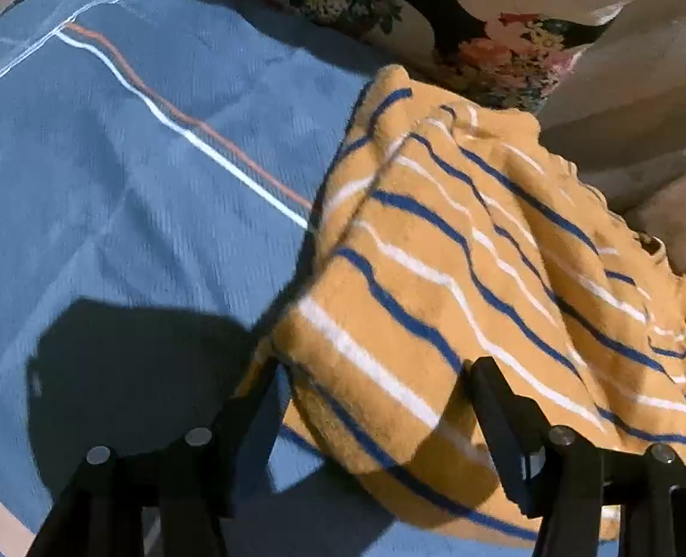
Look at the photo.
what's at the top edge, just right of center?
dark floral-print fabric
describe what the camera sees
A black gripper is over a crumpled mustard-yellow striped cloth item lying on a blue sheet, with some floral fabric behind it.
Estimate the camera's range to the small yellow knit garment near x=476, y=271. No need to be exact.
0.14m
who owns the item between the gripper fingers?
Can't tell who owns it from the photo.
